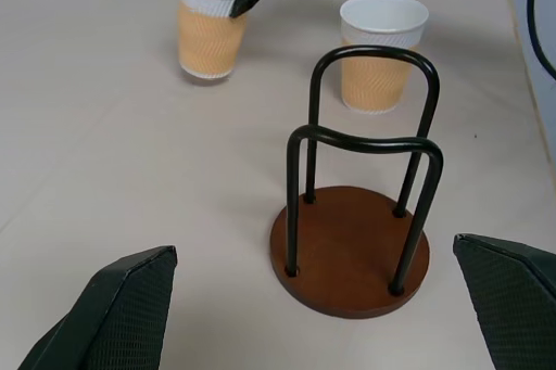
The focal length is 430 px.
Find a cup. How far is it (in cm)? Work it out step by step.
Position in the image: (210, 35)
Opposite edges: (178, 21), (244, 18)
Span in pixels = √((244 − 178)² + (21 − 18)²) = 66 px
Actual span ≈ 5.9 cm
Distance = focal length × actual span ÷ span in pixels = 430 × 5.9 ÷ 66 = 38.4 cm
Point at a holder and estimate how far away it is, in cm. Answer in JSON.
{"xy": [358, 265], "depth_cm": 26.3}
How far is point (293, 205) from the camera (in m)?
0.221
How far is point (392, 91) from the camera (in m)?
0.369
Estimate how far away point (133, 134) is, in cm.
36.9
